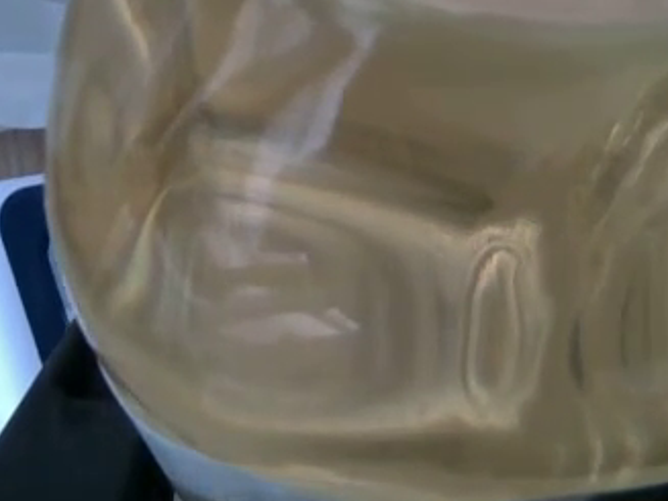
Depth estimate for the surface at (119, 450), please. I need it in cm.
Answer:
7.3 cm.
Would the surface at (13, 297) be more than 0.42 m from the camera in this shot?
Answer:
No.
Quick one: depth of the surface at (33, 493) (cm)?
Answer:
6.8 cm.
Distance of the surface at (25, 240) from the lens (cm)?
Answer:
19.0 cm.
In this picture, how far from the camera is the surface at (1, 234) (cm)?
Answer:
18.4 cm.
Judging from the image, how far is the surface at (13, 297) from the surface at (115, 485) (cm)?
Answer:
13.4 cm.
